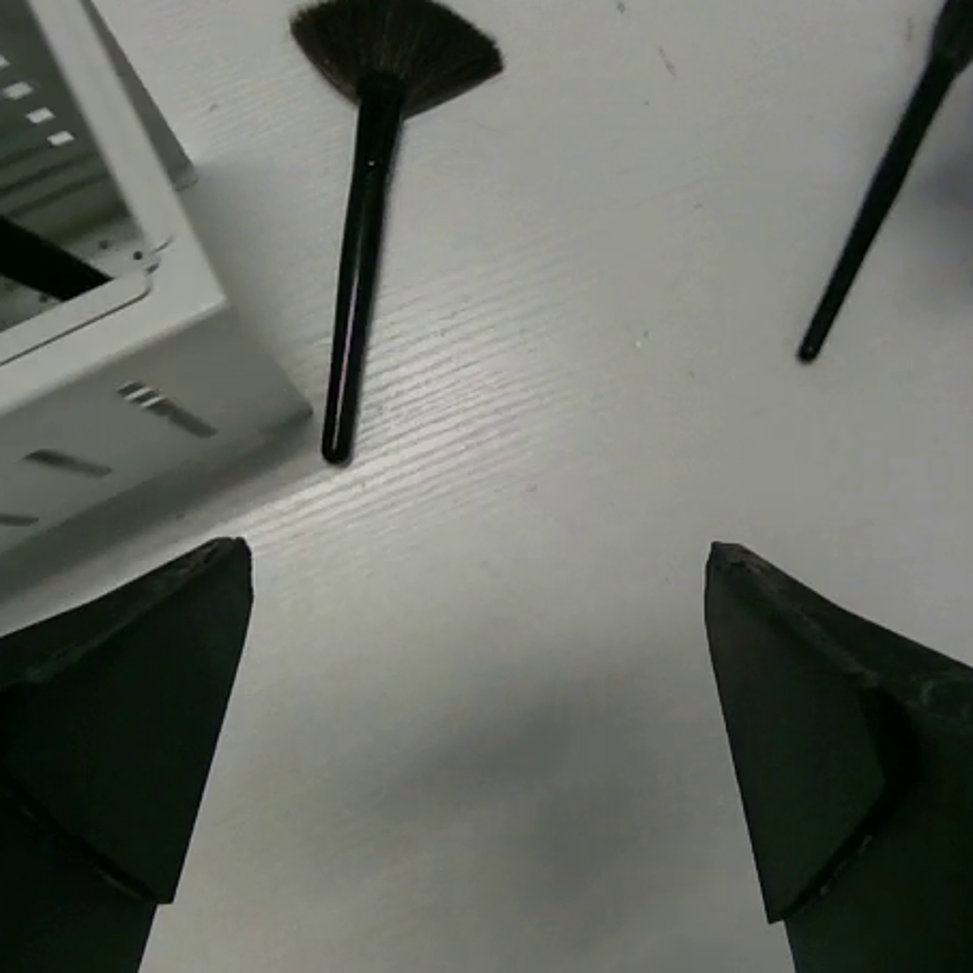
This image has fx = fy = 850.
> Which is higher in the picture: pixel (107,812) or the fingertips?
The fingertips
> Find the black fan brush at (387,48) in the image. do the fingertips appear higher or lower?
Lower
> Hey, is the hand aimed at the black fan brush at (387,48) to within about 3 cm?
No
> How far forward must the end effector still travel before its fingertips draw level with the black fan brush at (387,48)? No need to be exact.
25 cm
